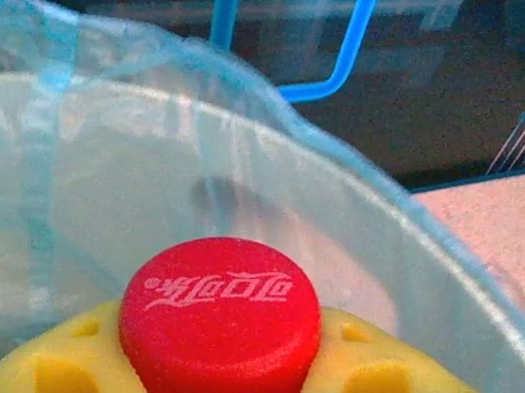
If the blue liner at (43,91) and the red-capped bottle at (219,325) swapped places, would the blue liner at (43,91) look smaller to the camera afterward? No
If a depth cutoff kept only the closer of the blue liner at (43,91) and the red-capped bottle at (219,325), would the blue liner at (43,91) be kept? No
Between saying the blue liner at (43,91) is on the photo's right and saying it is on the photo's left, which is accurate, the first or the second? The second
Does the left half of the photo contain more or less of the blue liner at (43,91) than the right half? More
